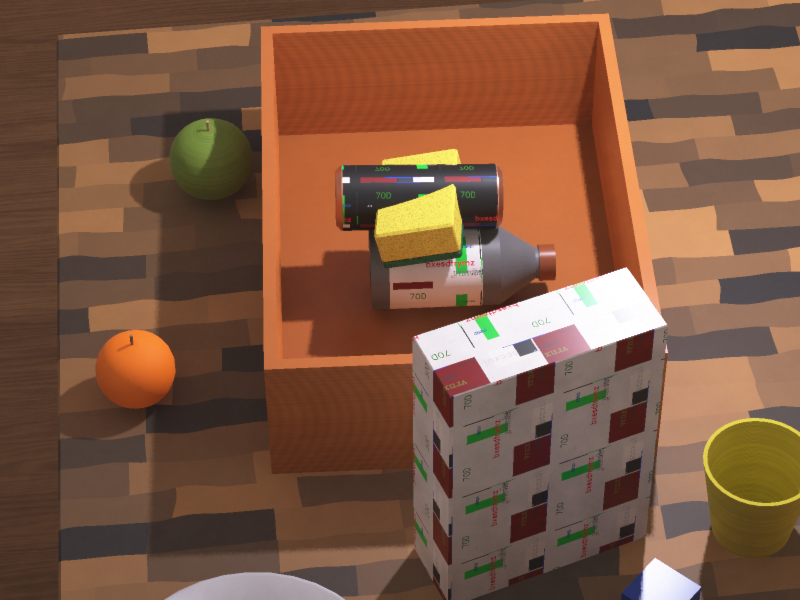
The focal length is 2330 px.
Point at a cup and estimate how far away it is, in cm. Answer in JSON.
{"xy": [754, 476], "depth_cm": 177.3}
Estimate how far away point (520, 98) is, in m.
2.062
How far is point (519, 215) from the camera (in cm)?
200.5
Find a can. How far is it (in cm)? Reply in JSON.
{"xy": [414, 183], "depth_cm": 186.6}
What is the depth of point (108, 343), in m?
1.838
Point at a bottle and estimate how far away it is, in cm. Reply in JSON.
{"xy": [464, 277], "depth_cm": 188.5}
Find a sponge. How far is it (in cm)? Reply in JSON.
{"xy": [421, 221], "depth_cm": 184.1}
